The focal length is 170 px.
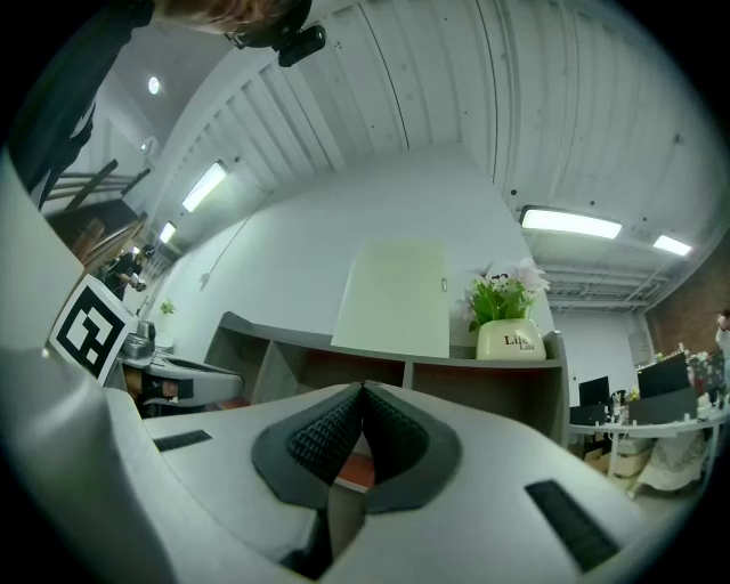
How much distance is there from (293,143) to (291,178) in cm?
37.9

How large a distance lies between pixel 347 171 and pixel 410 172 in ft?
1.91

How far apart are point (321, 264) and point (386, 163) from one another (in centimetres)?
97.7

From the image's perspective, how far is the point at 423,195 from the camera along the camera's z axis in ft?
2.35

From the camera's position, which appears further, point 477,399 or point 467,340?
point 467,340

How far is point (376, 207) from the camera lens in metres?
0.78

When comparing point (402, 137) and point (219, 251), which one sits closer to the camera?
point (402, 137)

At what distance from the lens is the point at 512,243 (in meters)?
0.44

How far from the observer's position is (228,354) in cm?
51.7

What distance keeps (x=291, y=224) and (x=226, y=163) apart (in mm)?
1629

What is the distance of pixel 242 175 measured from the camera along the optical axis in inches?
59.86

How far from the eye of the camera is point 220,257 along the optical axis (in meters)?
1.23

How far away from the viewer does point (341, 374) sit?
1.343ft

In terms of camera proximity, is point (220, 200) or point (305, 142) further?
point (220, 200)

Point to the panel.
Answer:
(398, 298)

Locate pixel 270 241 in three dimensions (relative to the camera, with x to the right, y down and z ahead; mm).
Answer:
(-580, -306, 963)

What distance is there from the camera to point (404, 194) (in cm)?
77.0

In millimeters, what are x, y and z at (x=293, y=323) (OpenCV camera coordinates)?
(-242, 110, 554)
